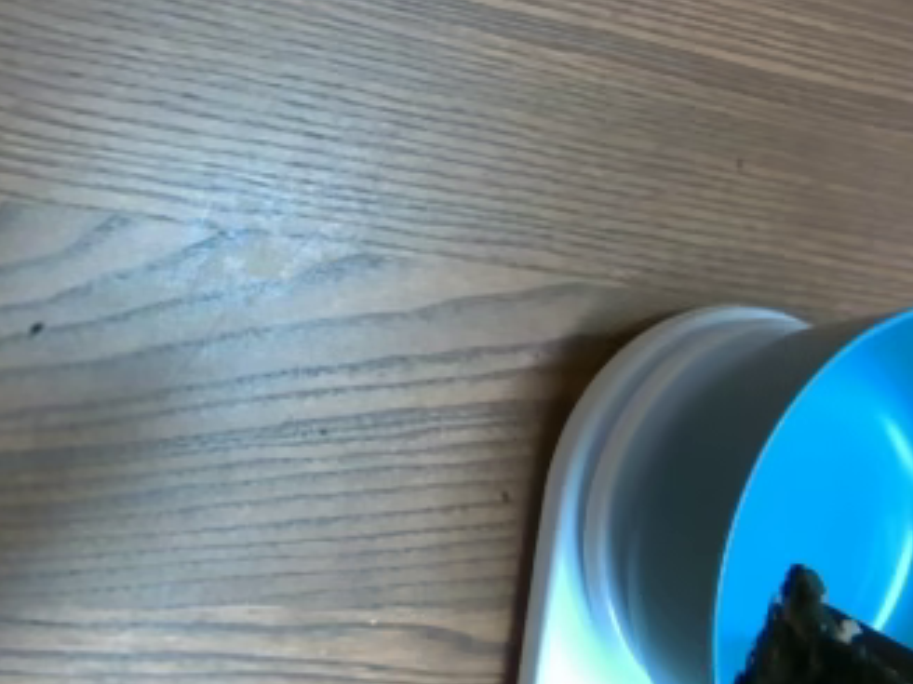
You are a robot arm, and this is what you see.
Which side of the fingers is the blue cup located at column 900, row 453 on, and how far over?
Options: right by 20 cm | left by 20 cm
right by 20 cm
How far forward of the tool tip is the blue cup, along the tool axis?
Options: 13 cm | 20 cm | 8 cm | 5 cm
20 cm
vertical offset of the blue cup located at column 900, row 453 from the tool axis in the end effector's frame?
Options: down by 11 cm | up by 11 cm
down by 11 cm
